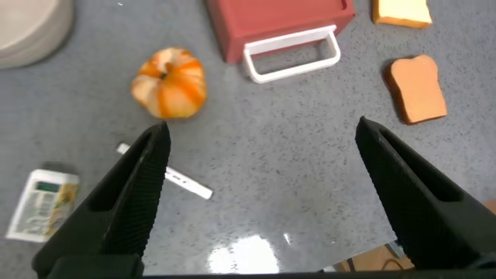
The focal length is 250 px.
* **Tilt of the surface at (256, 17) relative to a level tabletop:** 9 degrees
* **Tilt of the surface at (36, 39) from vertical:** 14 degrees
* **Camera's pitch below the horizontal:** 76 degrees
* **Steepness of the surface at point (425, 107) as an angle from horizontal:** 2 degrees
